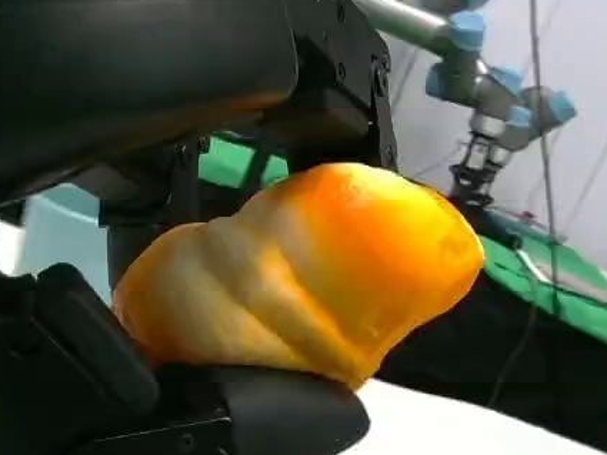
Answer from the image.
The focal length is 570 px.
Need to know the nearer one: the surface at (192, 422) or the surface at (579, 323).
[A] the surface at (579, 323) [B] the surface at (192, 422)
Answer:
[B]
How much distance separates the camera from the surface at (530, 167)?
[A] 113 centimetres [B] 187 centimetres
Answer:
[B]
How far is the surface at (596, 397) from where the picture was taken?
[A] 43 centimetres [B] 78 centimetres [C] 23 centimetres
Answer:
[B]
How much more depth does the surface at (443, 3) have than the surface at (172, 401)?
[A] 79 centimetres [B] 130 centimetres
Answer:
[B]
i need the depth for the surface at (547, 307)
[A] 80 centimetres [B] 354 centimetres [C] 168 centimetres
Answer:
[A]
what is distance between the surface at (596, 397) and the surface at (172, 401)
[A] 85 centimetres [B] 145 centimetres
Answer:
[A]
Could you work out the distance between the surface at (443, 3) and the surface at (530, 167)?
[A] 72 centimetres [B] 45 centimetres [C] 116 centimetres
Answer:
[A]
